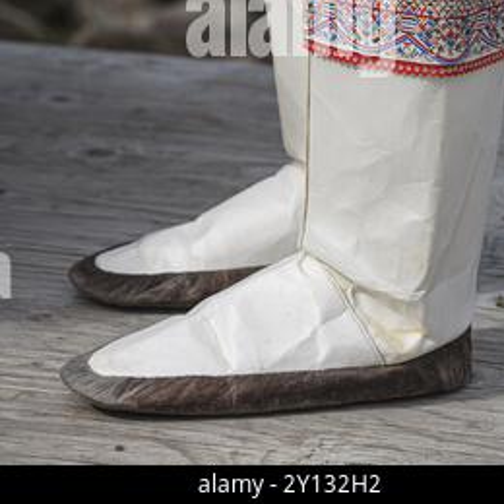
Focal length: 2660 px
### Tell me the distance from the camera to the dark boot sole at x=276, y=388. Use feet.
Estimated at 5.8 ft.

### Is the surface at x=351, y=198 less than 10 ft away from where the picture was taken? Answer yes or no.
Yes.

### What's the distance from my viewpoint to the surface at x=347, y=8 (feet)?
It's roughly 5.6 ft from the lens.

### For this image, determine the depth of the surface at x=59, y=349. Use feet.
About 6.1 ft from the camera.

